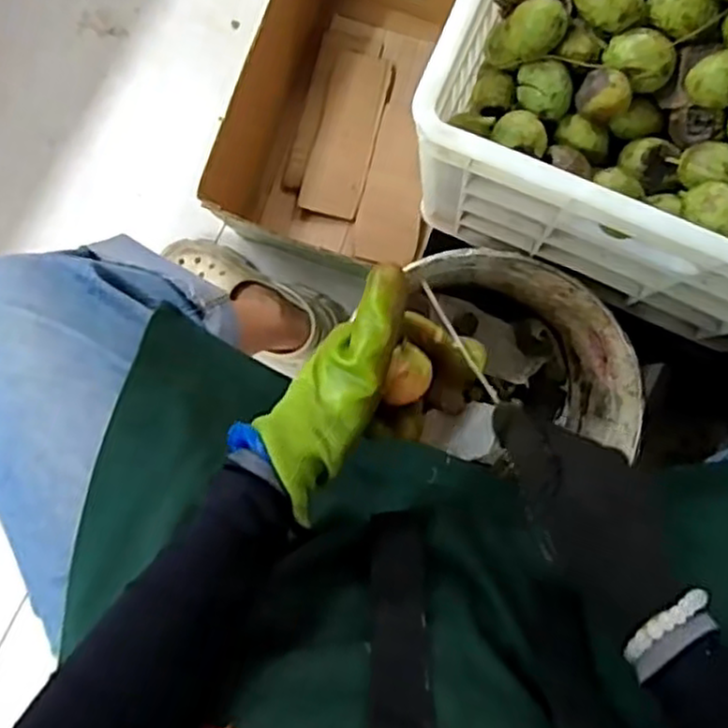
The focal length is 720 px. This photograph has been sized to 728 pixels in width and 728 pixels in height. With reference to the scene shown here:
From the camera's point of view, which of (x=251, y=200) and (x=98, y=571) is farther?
(x=251, y=200)

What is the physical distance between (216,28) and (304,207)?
31.2 cm

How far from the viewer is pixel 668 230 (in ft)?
1.516

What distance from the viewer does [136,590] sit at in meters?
0.403

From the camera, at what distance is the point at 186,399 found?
1.832ft

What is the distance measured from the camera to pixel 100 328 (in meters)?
0.579

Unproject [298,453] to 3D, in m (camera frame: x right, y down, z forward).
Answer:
(-0.035, 0.046, 0.421)

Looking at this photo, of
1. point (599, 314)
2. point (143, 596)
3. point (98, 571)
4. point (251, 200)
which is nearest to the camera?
point (143, 596)

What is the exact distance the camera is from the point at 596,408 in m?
0.816

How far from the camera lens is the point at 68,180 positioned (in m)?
1.047

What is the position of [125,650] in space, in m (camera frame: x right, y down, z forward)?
(-0.115, 0.136, 0.393)

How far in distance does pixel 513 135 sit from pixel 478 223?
170mm

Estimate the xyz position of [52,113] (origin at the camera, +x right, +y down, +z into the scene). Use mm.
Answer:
(-455, -375, 1045)

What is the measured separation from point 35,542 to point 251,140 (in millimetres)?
598

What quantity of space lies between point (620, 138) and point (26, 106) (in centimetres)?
88.4

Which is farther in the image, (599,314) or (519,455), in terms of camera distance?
(599,314)

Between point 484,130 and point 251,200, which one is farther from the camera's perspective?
point 251,200

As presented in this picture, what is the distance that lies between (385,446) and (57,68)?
764 mm

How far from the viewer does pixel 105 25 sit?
3.419 feet

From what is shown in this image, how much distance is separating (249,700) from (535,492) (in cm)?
18.7

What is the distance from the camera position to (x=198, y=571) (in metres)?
0.405

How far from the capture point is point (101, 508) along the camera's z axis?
498mm

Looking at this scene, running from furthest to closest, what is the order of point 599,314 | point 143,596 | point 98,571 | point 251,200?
point 251,200, point 599,314, point 98,571, point 143,596
